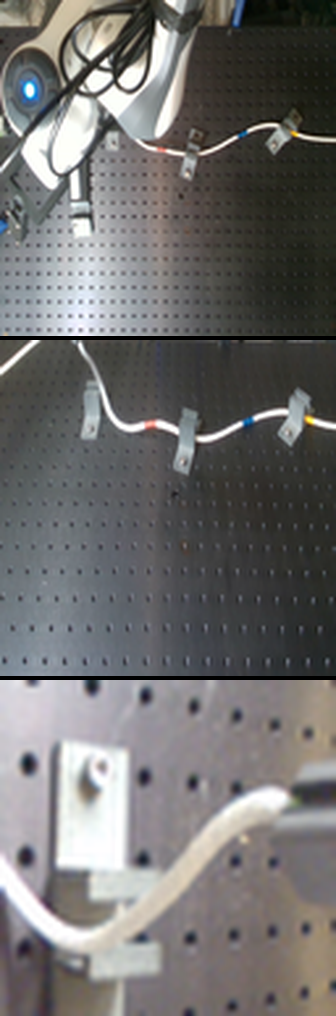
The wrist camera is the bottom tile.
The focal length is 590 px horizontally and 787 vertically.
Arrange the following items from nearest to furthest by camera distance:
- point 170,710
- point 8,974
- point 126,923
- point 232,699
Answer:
point 126,923, point 8,974, point 170,710, point 232,699

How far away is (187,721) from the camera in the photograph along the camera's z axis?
0.788ft

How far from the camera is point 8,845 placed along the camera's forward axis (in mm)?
195

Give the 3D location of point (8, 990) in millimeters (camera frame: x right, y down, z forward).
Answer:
(-54, 37, 194)

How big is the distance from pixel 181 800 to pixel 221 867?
3.0 centimetres

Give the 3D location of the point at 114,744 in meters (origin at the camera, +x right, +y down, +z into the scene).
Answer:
(-0.020, -0.029, 0.220)

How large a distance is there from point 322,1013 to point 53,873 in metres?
0.16

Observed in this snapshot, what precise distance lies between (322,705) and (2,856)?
0.580 ft

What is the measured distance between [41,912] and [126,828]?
0.04 meters

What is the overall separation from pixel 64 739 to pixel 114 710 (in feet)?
0.07

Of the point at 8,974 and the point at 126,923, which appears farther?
the point at 8,974

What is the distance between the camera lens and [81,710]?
211mm

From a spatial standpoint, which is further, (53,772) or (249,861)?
(249,861)

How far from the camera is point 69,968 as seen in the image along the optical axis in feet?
0.64

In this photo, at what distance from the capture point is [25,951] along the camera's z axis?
20.5cm

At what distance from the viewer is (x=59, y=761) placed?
0.664 ft

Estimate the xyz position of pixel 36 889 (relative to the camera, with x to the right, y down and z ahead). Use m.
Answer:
(-0.046, 0.011, 0.201)

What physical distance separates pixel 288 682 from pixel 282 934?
0.299 ft

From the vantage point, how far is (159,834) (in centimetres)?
23.2

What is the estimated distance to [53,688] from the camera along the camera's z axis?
20.4cm

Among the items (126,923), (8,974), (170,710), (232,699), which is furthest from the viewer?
(232,699)

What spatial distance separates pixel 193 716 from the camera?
0.24 meters
